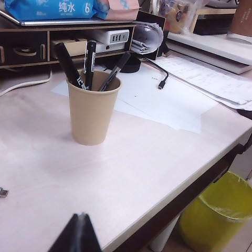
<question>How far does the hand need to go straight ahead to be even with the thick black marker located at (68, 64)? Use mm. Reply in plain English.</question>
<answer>To be level with the thick black marker located at (68, 64), the gripper must still advance 228 millimetres.</answer>
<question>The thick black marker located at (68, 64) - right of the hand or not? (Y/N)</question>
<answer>N</answer>
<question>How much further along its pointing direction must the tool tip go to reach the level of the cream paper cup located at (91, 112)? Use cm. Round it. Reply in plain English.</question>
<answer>The forward offset of the cream paper cup located at (91, 112) from the gripper's fingertips along the gripper's axis is 22 centimetres.</answer>
